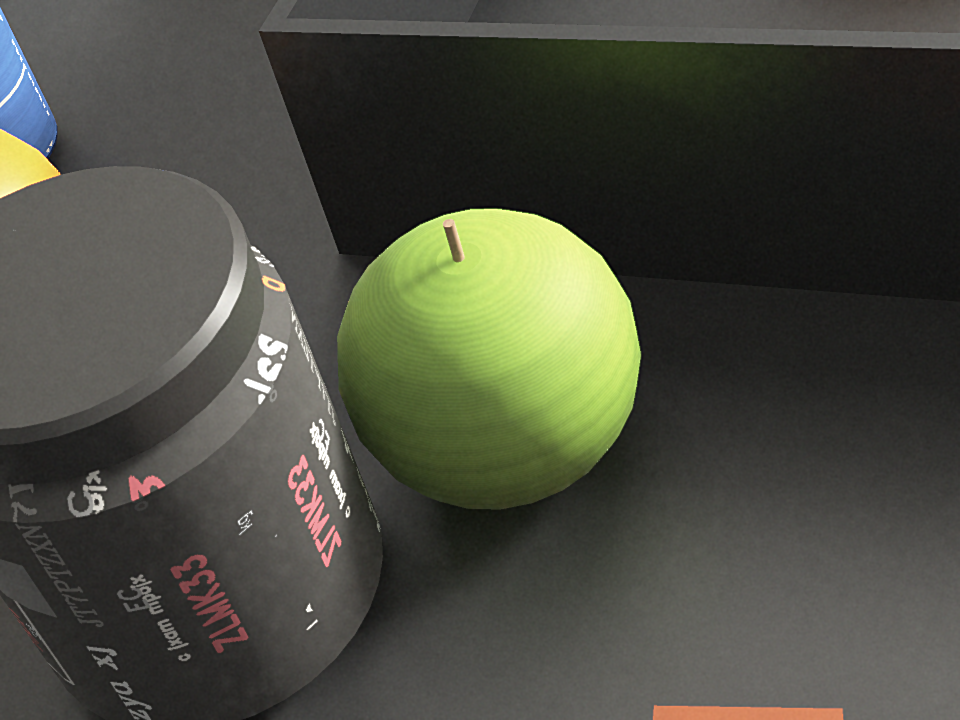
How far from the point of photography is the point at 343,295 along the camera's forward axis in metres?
0.446

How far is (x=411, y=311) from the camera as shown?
1.142 feet

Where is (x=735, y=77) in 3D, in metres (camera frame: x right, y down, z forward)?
(0.057, -0.063, 0.370)

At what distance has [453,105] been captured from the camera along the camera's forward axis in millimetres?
403

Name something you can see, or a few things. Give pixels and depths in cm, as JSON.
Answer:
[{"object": "jar", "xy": [168, 455], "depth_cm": 30.2}]

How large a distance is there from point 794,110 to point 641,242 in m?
0.061

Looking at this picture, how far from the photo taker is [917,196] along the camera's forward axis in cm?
38.0

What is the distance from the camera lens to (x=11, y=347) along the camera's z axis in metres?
0.305

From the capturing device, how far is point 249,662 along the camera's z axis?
34.1 centimetres

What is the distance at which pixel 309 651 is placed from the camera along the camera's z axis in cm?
35.1

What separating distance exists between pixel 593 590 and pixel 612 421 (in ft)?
0.123

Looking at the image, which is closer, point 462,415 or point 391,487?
point 462,415

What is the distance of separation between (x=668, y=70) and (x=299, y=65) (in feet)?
0.306

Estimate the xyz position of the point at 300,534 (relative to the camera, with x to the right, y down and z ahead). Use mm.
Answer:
(-36, 35, 334)

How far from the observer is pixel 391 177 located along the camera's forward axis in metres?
0.429

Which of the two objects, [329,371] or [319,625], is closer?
[319,625]

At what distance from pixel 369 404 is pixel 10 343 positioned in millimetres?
80

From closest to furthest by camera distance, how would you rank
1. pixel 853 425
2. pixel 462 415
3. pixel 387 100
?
1. pixel 462 415
2. pixel 853 425
3. pixel 387 100
